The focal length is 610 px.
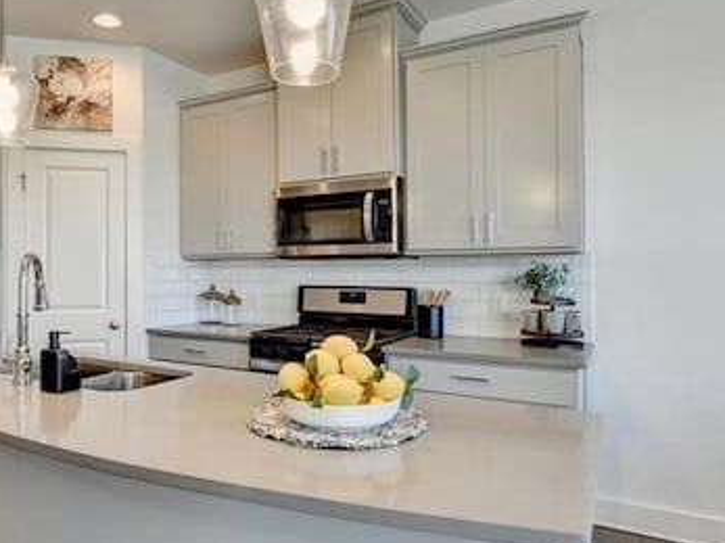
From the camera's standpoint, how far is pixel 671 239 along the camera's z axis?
3090 mm

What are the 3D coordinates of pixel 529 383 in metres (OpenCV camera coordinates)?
(0.68, 0.47, 2.78)

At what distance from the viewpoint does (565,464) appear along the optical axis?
4.21 feet

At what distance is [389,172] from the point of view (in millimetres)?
3203

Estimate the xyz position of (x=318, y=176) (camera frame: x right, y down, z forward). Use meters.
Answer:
(-0.26, -0.53, 3.37)

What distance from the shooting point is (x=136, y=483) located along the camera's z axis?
54.1 inches

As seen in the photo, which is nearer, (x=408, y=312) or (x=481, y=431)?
(x=481, y=431)

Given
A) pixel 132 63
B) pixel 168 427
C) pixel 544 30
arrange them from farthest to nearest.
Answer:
pixel 132 63
pixel 544 30
pixel 168 427

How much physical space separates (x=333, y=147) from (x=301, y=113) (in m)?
0.28

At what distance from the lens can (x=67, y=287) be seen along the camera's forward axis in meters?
3.43

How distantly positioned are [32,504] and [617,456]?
2644 mm

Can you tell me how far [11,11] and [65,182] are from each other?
98 centimetres

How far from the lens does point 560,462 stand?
129 centimetres

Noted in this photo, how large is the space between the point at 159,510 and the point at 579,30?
2.79 m

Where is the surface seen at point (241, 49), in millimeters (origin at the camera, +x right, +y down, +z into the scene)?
(-785, -1422, 3781)

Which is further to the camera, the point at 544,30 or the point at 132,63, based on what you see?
the point at 132,63

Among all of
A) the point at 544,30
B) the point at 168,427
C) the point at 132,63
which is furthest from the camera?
the point at 132,63

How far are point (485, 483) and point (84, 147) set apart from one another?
322 cm

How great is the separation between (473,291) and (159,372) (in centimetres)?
185

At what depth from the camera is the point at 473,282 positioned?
344 cm

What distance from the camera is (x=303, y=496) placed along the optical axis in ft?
3.39

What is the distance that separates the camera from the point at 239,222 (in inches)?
147

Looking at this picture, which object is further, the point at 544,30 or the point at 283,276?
the point at 283,276
